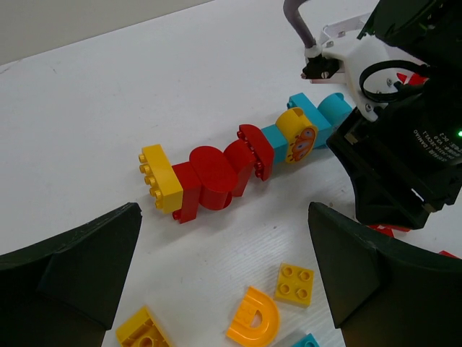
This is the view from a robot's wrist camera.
Which of the red block at x=214, y=170 or the yellow brick at x=294, y=287 would come nearer the other if slid leftward in the camera's view?
Answer: the yellow brick
Always grabbing the rightmost remaining item in view, which of the yellow brick at x=294, y=287 or the red block at x=214, y=170 gets picked second?
Answer: the red block
